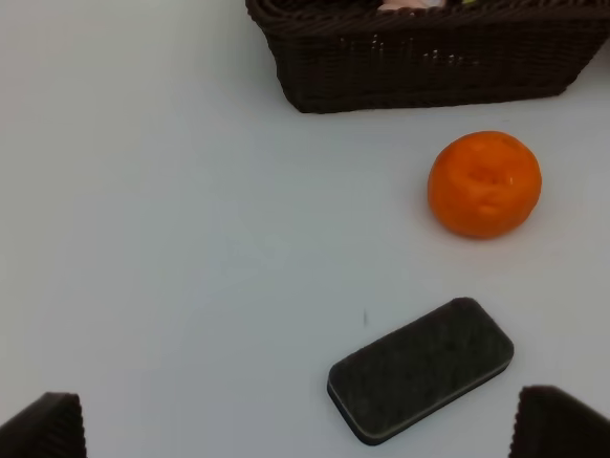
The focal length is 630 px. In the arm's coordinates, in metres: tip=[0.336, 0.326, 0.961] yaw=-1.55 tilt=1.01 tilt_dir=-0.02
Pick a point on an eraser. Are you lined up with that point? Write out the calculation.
Eraser: pixel (421, 369)
Spot straight below the gripper: below the picture
Gap right in the picture ≈ 0.095 m
Gap up in the picture ≈ 0.113 m
Picture right, in the arm's axes = (cos(yaw), sin(yaw)) = (cos(-1.55), sin(-1.55)) = (0.021, -1.000)
Picture up, in the arm's axes = (-sin(yaw), cos(yaw)) = (1.000, 0.021)
Move = gap right * picture right + gap up * picture up = 0.095 * (0.021, -1.000) + 0.113 * (1.000, 0.021) = (0.115, -0.093) m
Goal = tip + move = (0.336, 0.326) + (0.115, -0.093) = (0.451, 0.233) m
Length of the move = sqrt(0.115^2 + (-0.093)^2) = 0.148 m
Lined up (within 0.02 m)? 0.148 >= 0.02, so no
